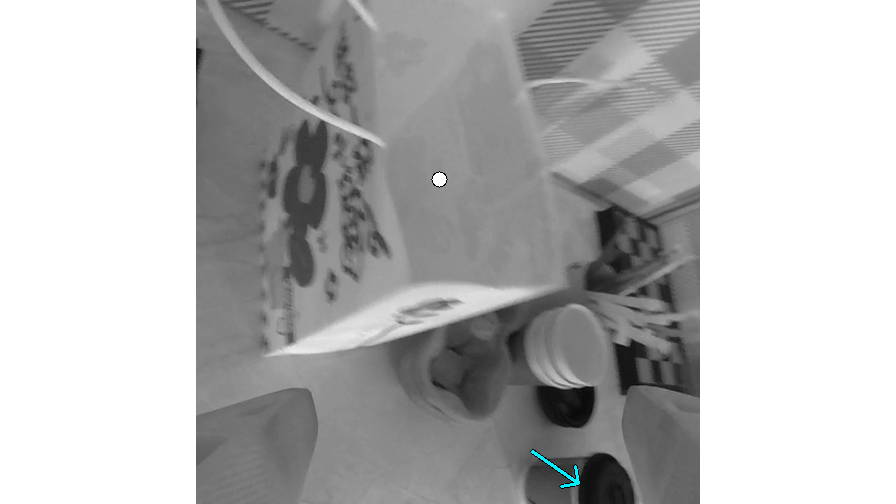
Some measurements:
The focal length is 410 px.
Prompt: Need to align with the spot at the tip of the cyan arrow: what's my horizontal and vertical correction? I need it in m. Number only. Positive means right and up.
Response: [0.121, -0.340]

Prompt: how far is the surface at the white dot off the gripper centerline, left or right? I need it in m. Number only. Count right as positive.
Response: -0.022

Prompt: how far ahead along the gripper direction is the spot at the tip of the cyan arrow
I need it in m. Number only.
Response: 0.217

